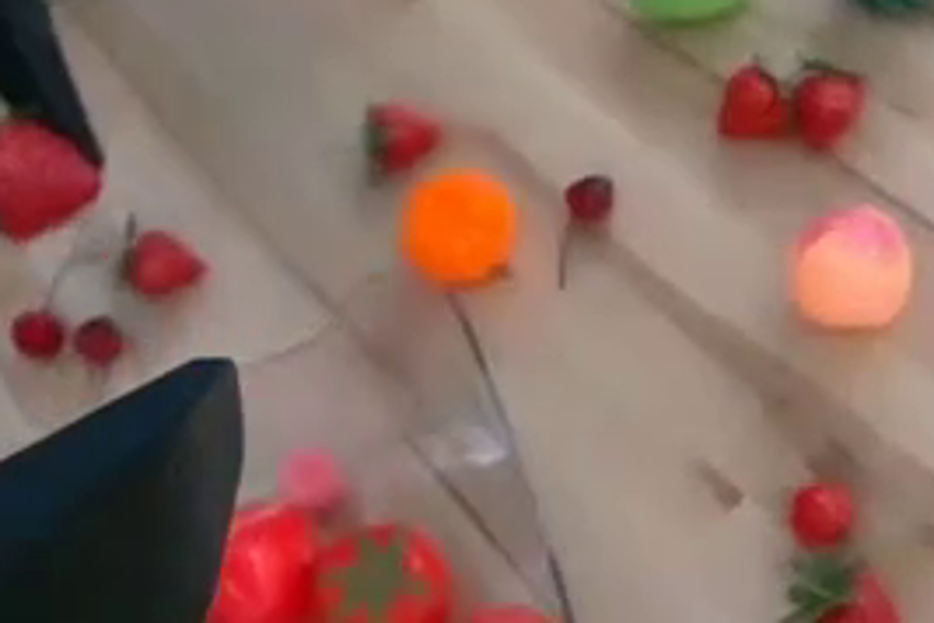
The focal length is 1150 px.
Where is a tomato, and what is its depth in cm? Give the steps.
Position in the image: (383, 568)
Endpoints: (316, 595), (449, 595)
Size in the image = 449 - 316 = 133 px
Real size ≈ 5.0 cm
Depth = focal length * real size / size in the image = 1150 * 5.0 / 133 = 43.2 cm
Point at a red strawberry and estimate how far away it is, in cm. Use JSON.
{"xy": [753, 110], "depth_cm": 52.1}
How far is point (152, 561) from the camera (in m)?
0.085
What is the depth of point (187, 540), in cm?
9.2
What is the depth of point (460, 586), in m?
0.465
